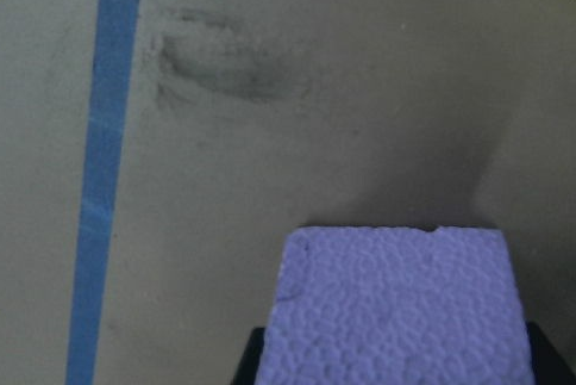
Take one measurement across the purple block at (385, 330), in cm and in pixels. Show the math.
True size ≈ 5.6 cm
Endpoints: (267, 330), (525, 330)
Size in pixels = 525 - 267 = 258 px
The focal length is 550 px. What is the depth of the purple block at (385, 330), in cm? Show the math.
Distance from the camera = focal length · true size / size in pixels = 550 · 5.6 / 258 = 11.9 cm
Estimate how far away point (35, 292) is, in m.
0.181
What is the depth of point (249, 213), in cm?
15.8
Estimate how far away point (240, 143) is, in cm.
14.8
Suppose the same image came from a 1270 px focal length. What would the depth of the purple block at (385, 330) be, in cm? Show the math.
Distance from the camera = focal length · true size / size in pixels = 1270 · 5.6 / 258 = 27.6 cm
